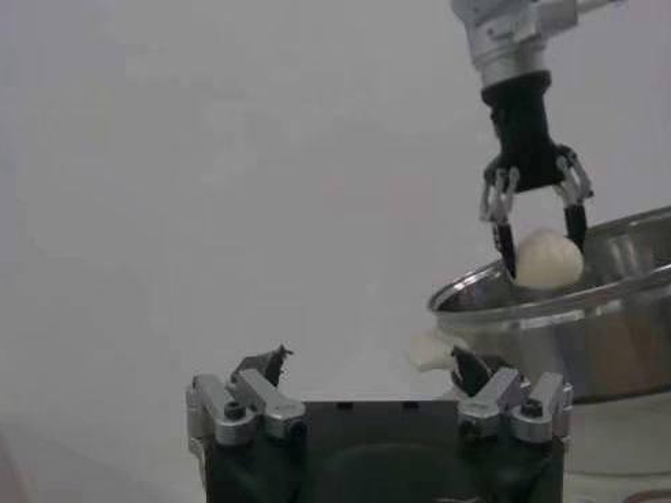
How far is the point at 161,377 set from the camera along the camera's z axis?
26.18 inches

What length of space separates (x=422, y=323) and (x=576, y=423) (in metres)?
0.43

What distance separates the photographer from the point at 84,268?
2.112 feet

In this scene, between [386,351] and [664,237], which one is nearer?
[664,237]

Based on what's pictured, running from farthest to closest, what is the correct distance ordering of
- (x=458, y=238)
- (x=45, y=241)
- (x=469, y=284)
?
(x=458, y=238) > (x=45, y=241) > (x=469, y=284)

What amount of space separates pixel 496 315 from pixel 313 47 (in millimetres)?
546

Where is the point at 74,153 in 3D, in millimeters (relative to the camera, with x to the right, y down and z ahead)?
(-368, -138, 639)

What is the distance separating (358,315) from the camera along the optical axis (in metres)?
0.71

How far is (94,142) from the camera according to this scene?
0.64 m

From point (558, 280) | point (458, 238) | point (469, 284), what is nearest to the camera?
point (558, 280)

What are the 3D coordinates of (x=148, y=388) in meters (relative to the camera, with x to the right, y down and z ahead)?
(-0.274, 0.201, 0.662)

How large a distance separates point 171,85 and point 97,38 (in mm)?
116

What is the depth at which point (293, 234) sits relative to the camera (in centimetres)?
69.5

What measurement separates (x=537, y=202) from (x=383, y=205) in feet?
0.89

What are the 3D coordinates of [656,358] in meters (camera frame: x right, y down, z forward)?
(0.196, 0.065, 0.266)

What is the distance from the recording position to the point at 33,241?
24.92 inches

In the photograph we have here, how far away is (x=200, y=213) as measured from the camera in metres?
0.67

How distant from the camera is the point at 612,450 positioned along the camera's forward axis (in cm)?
28.9

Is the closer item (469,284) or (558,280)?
(558,280)

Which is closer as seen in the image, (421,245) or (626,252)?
(626,252)

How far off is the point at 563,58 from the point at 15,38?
0.85m

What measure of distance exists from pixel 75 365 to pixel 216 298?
0.22 metres

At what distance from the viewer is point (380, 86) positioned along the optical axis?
28.18 inches
